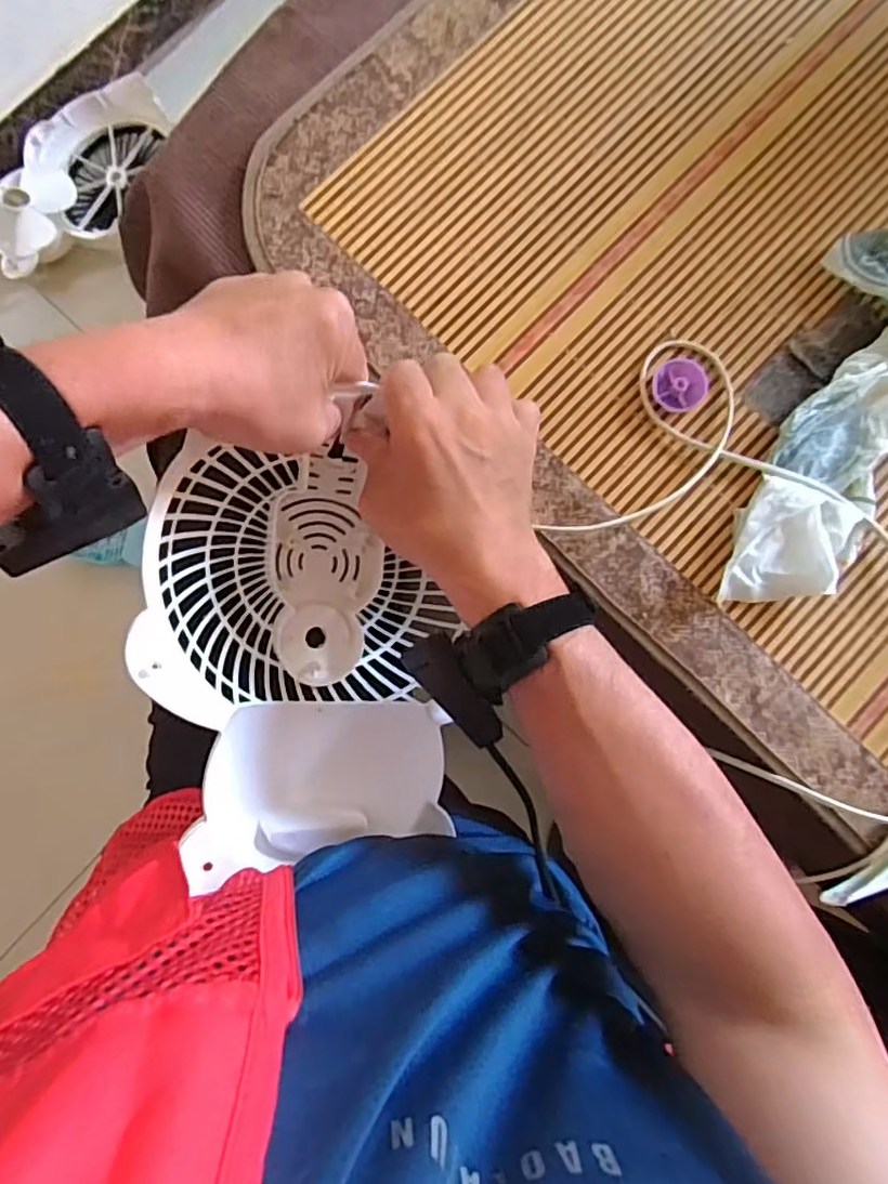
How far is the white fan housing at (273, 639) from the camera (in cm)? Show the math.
Opposite edges: (197, 435), (197, 897)
Real size ~ 30.3 cm
Size in pixels = 897 - 435 = 462 px
Focal length ~ 650 px
Distance = focal length * real size / size in pixels = 650 * 30.3 / 462 = 42.6 cm
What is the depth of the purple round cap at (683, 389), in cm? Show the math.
Opposite edges: (650, 386), (710, 386)
Real size ~ 3.9 cm
Size in pixels = 710 - 650 = 60 px
Distance = focal length * real size / size in pixels = 650 * 3.9 / 60 = 42.2 cm
